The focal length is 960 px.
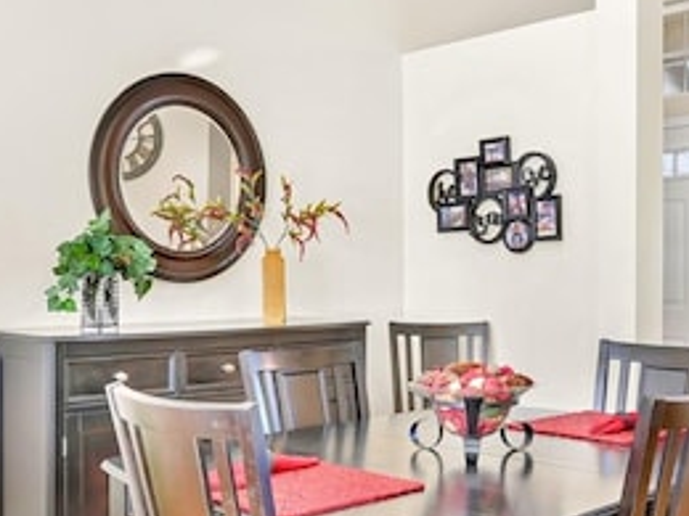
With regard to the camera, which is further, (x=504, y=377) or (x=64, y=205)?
(x=64, y=205)

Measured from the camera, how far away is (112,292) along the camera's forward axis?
3209 millimetres

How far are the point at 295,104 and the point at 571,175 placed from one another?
1.22m

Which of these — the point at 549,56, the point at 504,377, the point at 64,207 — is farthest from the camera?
the point at 549,56

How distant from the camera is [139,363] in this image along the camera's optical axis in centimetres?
307

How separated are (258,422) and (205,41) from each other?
2617 millimetres

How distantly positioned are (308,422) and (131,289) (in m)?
1.10

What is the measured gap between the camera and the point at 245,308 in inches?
156

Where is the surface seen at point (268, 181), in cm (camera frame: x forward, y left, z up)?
(410, 32, 32)

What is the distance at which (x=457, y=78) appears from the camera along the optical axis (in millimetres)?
4527

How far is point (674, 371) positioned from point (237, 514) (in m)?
1.68

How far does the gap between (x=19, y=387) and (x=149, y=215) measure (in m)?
0.88

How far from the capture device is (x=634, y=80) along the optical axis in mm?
3621

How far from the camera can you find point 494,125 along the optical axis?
436cm

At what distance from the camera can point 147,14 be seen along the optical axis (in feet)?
12.0

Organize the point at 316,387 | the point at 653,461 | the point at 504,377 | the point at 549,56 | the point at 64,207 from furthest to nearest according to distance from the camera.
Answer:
the point at 549,56 > the point at 64,207 > the point at 316,387 > the point at 504,377 > the point at 653,461

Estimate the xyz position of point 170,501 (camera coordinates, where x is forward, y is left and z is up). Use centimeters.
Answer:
(167, 30, -43)

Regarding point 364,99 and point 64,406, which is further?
point 364,99

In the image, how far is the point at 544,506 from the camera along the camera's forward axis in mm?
1773

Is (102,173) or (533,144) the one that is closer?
(102,173)

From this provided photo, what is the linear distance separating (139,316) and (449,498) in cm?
203

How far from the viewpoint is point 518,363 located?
4.30 m

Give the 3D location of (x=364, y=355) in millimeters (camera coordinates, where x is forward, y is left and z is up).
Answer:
(4068, -85, -418)
